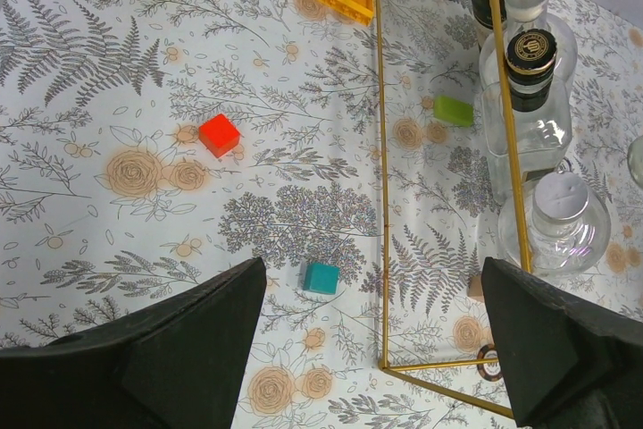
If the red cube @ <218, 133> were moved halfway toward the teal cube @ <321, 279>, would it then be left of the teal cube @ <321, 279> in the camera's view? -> yes
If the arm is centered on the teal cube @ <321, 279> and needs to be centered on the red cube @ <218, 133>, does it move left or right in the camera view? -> left
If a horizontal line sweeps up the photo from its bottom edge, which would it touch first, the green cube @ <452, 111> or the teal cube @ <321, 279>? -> the teal cube
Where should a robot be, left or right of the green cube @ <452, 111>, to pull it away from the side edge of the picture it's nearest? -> left
